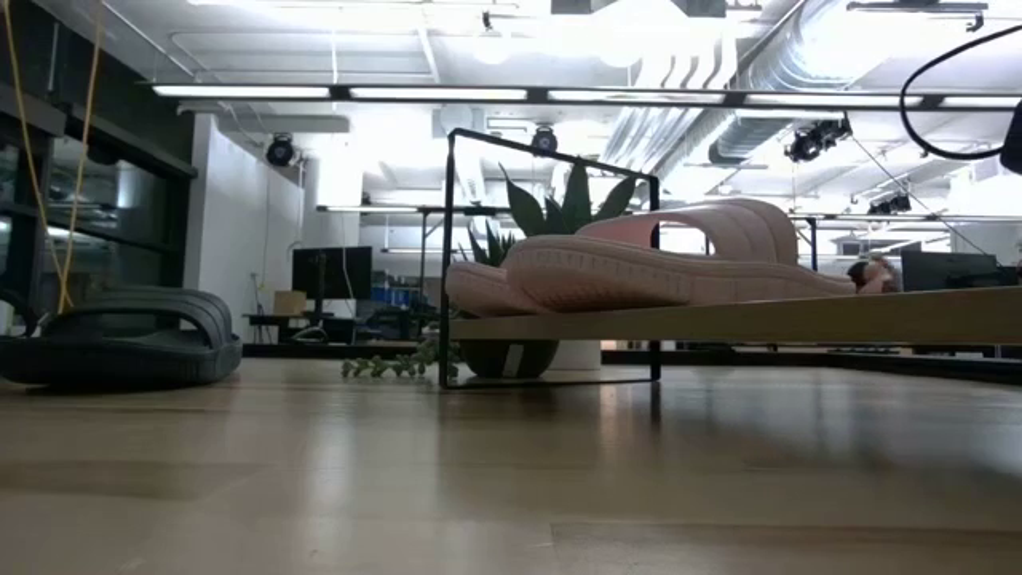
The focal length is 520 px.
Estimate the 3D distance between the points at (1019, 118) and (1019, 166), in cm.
2.7
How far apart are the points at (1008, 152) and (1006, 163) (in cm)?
0.7
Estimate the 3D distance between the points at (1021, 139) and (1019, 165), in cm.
1.4
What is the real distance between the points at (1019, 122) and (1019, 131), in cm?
0.5
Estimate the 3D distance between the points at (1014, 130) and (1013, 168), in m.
0.02
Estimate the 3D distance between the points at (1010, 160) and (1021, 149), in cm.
1.0
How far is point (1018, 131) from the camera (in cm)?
29.9
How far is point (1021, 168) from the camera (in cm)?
30.0
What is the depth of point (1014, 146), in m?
0.30
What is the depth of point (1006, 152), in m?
0.31
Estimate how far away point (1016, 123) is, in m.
0.30
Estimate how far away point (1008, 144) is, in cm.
30.7
